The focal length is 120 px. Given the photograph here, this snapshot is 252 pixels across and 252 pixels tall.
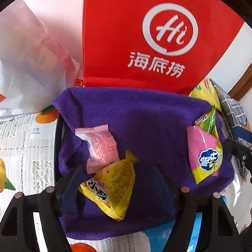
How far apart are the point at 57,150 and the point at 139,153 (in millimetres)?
118

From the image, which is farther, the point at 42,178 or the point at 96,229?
the point at 42,178

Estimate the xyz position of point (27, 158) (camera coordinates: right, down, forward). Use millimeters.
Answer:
(-150, 48, 132)

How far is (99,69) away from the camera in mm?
163

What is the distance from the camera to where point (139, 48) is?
13.9 centimetres

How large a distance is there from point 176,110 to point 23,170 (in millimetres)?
310

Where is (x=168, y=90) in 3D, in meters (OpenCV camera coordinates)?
(0.084, -0.071, 0.216)

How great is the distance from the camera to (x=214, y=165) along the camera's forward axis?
0.143 meters

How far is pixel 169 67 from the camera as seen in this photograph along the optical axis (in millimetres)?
169

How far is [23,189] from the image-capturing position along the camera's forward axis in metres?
0.108

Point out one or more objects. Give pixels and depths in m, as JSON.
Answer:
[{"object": "pink wrapped sweet", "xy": [100, 149], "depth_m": 0.141}, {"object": "yellow triangular packet", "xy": [111, 190], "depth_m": 0.113}, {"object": "purple cloth", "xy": [148, 116], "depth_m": 0.217}]

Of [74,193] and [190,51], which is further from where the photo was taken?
[190,51]

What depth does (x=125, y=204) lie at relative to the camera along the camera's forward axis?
0.111 metres

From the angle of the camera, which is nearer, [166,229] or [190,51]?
[166,229]

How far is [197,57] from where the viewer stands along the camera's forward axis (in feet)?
0.484

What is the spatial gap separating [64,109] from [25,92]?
0.217ft

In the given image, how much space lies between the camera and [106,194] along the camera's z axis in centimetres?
11.2

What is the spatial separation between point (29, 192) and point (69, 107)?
5.66 inches
